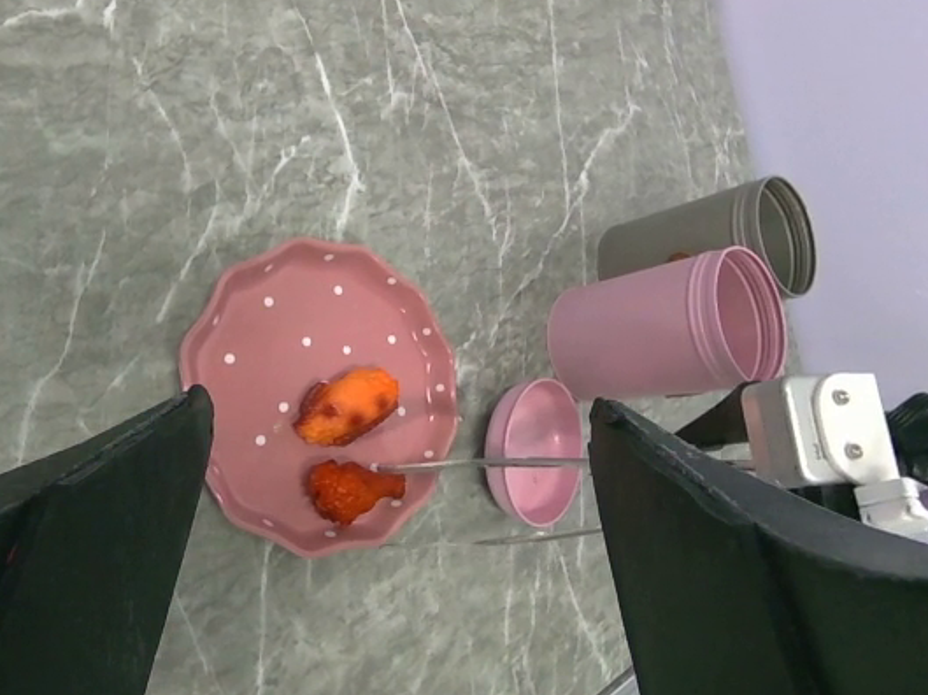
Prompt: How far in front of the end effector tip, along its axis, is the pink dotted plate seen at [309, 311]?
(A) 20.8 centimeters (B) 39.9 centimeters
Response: A

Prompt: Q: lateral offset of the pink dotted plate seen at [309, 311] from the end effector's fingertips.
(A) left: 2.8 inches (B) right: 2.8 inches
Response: A

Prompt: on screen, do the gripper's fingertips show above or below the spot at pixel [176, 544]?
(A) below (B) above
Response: B

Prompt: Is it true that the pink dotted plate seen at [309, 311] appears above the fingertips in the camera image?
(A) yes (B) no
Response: A

